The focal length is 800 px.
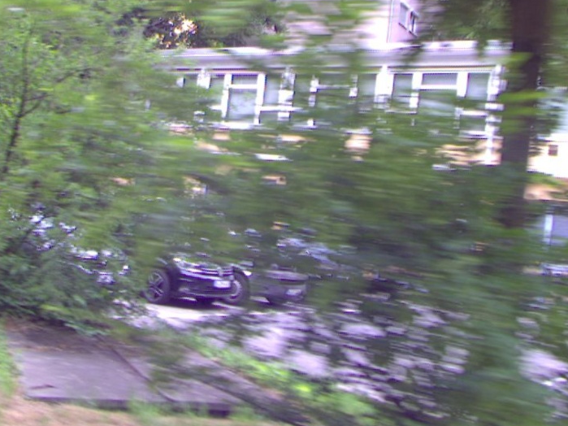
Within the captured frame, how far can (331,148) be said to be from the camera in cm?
239

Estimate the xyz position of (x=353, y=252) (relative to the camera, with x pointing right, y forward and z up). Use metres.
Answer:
(0.25, 3.04, -0.14)

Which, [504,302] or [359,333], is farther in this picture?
[359,333]

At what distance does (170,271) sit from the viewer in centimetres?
241

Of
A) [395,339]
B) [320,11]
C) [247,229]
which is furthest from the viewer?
[395,339]

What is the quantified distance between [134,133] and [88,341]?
14.8 ft

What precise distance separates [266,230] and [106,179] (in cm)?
107

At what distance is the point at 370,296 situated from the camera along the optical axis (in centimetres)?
334

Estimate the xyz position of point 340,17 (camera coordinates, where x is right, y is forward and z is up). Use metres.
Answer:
(0.14, 2.14, 0.49)

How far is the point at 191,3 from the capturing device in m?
3.11

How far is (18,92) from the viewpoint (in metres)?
10.3

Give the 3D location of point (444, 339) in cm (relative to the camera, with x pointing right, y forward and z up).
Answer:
(58, 303, -45)

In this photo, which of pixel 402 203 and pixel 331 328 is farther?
pixel 331 328

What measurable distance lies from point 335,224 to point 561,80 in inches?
117

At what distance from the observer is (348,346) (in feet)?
10.8

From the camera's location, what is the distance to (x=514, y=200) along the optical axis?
4.05 m

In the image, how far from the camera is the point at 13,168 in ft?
25.7

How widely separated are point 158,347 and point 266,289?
17.5ft

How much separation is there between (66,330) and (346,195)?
670cm

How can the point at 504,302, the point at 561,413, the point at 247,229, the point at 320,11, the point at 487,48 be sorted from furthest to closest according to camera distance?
the point at 561,413 → the point at 487,48 → the point at 504,302 → the point at 247,229 → the point at 320,11

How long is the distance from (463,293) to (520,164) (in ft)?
5.29

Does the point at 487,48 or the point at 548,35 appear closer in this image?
the point at 548,35

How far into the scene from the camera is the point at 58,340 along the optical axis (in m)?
7.70
